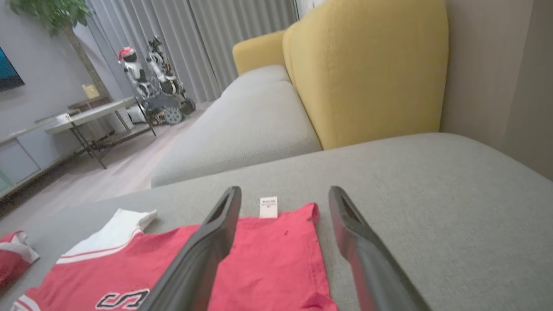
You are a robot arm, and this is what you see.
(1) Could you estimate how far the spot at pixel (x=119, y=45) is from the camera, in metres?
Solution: 3.431
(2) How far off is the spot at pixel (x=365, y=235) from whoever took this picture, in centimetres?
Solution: 7.9
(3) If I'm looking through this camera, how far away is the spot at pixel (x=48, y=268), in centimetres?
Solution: 35.5
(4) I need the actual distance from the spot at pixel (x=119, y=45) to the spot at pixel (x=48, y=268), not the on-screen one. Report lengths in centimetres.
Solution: 404.8
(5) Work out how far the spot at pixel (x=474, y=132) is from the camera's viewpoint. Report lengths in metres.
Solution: 0.500
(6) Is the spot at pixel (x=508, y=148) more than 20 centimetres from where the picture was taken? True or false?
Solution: true
